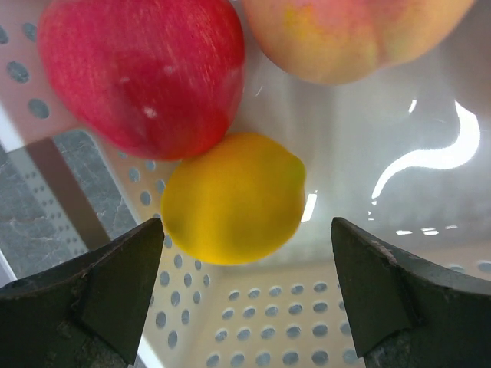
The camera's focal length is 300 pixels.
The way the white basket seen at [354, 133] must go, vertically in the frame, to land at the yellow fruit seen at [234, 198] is down.
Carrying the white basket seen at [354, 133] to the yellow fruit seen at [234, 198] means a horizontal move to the left in the frame.
